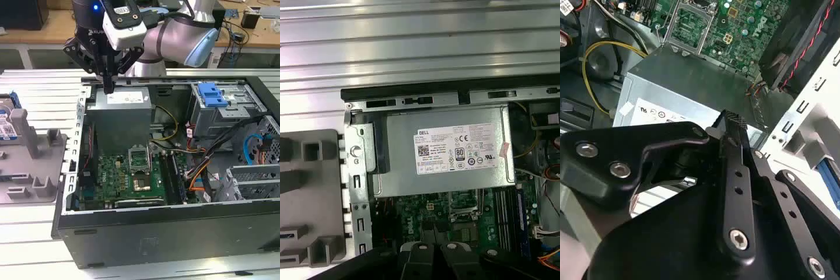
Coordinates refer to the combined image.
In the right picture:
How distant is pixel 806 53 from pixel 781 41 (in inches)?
2.53

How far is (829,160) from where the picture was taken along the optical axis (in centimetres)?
36.1

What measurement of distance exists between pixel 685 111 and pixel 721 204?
0.151 m

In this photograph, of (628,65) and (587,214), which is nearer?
(587,214)

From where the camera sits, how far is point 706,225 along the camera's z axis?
76 mm

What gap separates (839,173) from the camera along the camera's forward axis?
1.114ft

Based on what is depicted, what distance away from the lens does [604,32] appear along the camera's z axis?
0.326m

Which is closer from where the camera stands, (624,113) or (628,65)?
(624,113)

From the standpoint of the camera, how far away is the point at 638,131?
0.318ft

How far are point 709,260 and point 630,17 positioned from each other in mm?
321

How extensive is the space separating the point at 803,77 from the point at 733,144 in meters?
0.105

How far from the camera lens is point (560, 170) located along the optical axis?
0.072m

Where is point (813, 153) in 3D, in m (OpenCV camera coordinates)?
(0.196, 0.024, 0.385)

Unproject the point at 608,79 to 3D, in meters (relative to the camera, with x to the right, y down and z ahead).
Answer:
(-0.141, -0.094, 0.367)

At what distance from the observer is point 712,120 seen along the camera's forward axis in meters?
0.220

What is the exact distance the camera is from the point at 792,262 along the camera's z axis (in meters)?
0.068

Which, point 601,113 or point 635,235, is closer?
point 635,235
